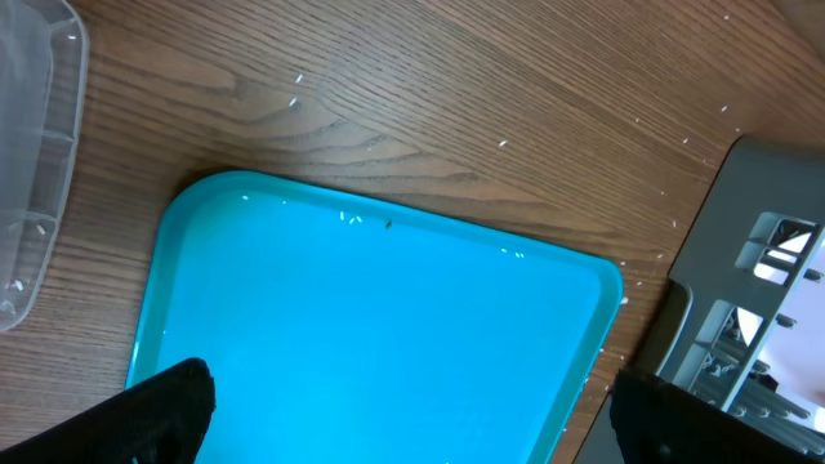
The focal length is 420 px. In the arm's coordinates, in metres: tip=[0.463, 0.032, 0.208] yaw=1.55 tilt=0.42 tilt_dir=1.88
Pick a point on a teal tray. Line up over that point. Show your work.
Teal tray: pixel (396, 328)
Going straight down, the gripper lands at: (291, 193)
Error right in the picture ≈ 0.076 m
Error up in the picture ≈ -0.119 m
Picture right, in the arm's axes = (cos(yaw), sin(yaw)) = (cos(1.55), sin(1.55)) = (0.021, 1.000)
Picture up, in the arm's axes = (-sin(yaw), cos(yaw)) = (-1.000, 0.021)
Move = error right × picture right + error up × picture up = 0.076 × (0.021, 1.000) + (-0.119) × (-1.000, 0.021) = (0.121, 0.074) m
Goal = tip + move = (0.463, 0.032) + (0.121, 0.074) = (0.584, 0.106) m
Distance to move = √(0.121² + 0.074²) = 0.142 m
Lined up before the move (within 0.02 m)? 0.142 ≥ 0.02, so no
